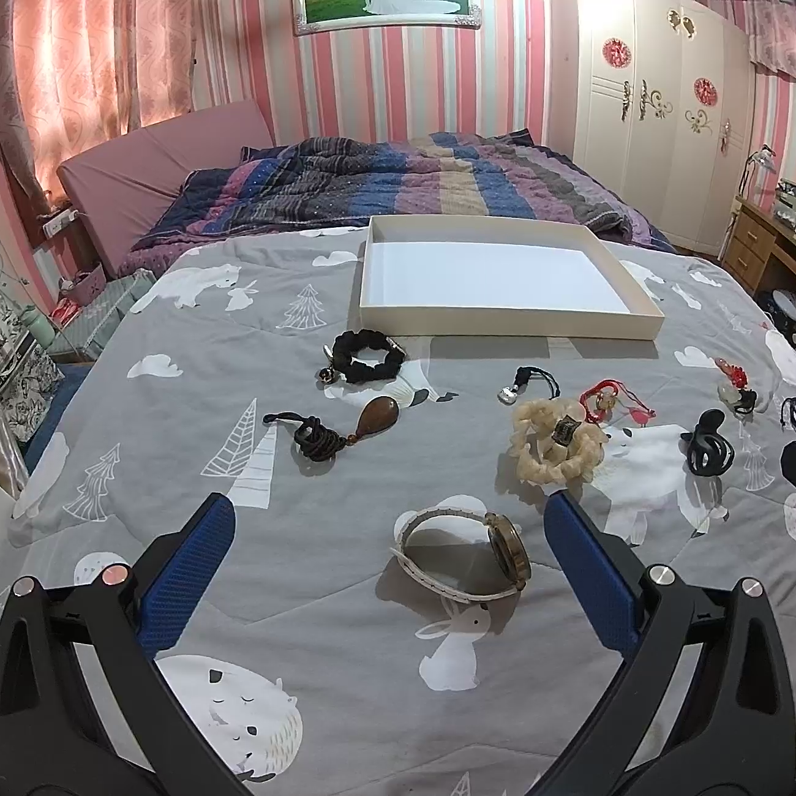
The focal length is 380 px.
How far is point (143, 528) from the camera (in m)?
0.22
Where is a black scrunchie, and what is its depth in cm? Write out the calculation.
Position in the image: (348, 343)
Opposite edges: (332, 356), (404, 356)
Size in the image = 404 - 332 = 72 px
True size ≈ 6.2 cm
Depth = focal length * true size / size in the image = 380 * 6.2 / 72 = 32.7 cm
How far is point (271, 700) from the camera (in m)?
0.15
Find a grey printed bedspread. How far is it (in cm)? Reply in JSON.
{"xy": [324, 673], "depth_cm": 16.5}
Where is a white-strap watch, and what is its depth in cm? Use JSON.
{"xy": [504, 537], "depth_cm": 18.5}
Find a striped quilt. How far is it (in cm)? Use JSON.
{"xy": [313, 183], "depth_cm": 148.6}
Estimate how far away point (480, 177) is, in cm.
146.7
